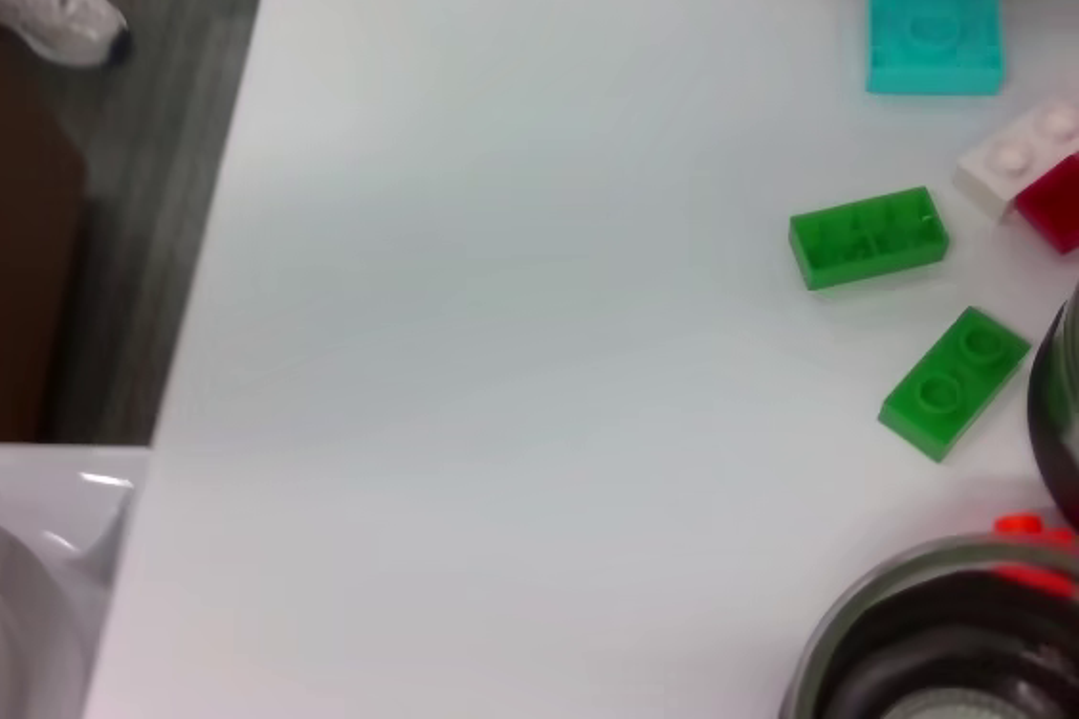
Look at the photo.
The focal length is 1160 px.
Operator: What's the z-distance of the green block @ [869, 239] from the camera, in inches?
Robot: 10.6 inches.
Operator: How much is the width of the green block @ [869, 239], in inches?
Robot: 0.7 inches.
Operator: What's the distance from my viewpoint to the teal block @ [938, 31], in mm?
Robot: 293 millimeters.
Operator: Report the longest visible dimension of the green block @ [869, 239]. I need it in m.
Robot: 0.033 meters.
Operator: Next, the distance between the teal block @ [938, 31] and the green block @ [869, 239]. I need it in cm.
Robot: 6.3 centimeters.
